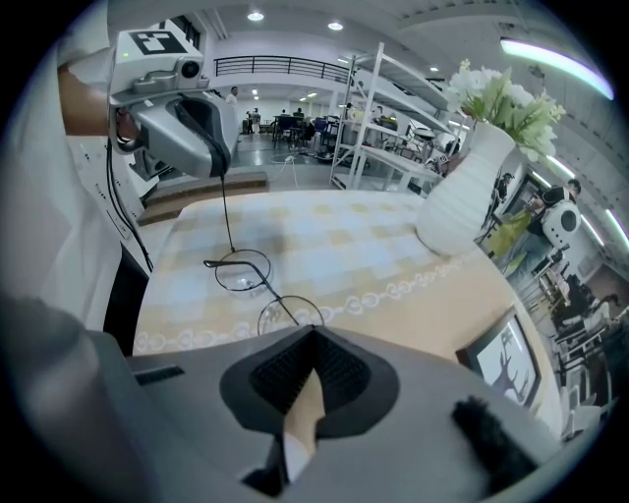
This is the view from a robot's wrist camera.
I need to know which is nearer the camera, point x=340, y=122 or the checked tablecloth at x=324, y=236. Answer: The checked tablecloth at x=324, y=236
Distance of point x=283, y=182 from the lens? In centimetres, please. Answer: 208.6 cm
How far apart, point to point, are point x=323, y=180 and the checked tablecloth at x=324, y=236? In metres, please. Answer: 2.402 m
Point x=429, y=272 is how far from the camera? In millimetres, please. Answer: 175 mm
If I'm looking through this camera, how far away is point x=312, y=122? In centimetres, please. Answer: 295.7 cm
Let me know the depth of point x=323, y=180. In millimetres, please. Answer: 2291 mm
